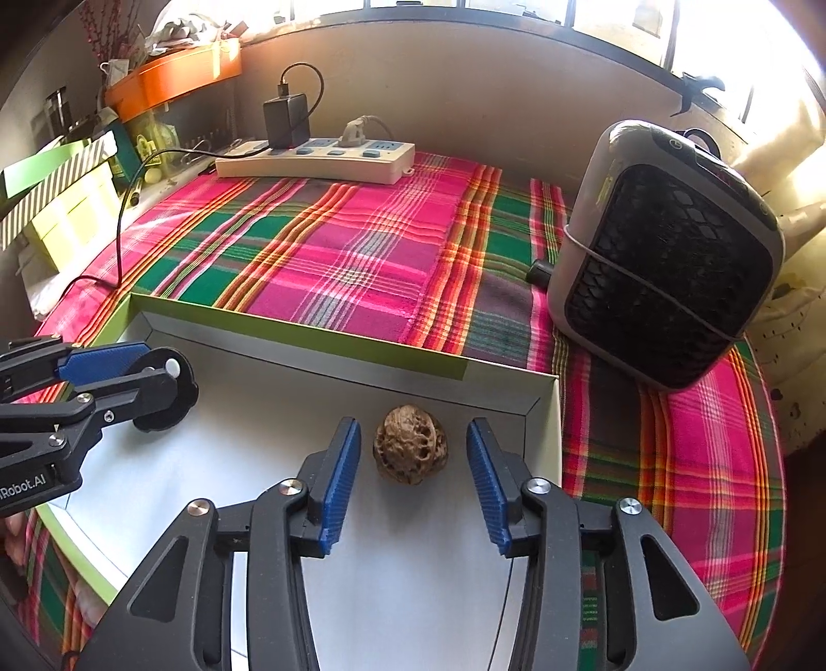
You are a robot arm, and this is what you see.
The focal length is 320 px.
**Suppose the robot wants the grey fan heater to leave its view as fast as possible. Should it rotate the camera right or left?**
Left

**Which vertical edge of the frame is not the closest one to the grey fan heater, left or right?**
Left

**Calling sorted(objects, key=lambda o: o.y) on pixel coordinates with y pointing down, which is first, the grey fan heater or the brown walnut?**
The grey fan heater

**Sweeping upward from the bottom border of the picture, would the grey fan heater be reached after the brown walnut?**
Yes

